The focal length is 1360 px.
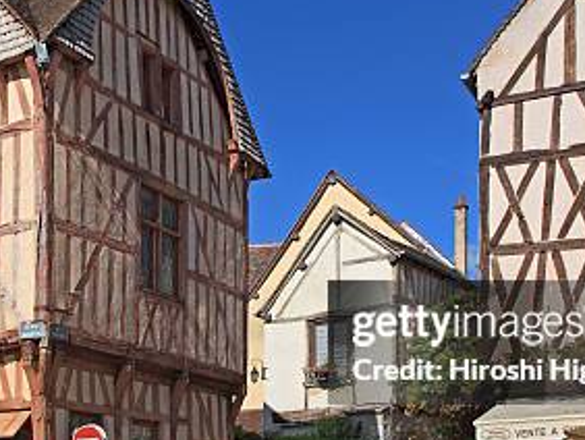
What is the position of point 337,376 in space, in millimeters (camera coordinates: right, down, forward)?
(965, 3415, 29852)

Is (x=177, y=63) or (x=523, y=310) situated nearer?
(x=523, y=310)

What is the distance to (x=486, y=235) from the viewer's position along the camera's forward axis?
1669 centimetres

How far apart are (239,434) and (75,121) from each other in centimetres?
801

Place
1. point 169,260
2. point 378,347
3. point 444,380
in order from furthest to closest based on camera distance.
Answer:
point 378,347
point 444,380
point 169,260

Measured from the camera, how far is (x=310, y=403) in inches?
1189

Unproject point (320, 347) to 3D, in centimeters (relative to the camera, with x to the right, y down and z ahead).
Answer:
(62, 284, 3044)

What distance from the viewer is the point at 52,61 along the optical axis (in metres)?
17.4

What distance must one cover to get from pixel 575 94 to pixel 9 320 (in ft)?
24.7

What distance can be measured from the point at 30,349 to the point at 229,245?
20.0 ft

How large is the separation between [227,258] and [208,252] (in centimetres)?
75

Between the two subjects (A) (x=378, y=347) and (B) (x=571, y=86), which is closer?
(B) (x=571, y=86)

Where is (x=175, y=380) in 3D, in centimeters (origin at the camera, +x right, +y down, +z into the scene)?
(-174, 238, 2012)

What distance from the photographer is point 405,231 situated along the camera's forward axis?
33204 millimetres

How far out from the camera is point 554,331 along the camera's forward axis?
16.0 meters

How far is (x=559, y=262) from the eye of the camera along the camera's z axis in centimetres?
1617

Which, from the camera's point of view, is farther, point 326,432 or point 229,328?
point 326,432

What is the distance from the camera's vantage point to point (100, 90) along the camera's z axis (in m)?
18.8

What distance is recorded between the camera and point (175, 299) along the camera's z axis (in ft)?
66.3

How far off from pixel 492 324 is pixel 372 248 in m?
13.7

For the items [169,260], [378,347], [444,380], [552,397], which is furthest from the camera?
[378,347]

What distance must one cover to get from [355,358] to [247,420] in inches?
143

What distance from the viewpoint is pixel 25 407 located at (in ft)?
55.8
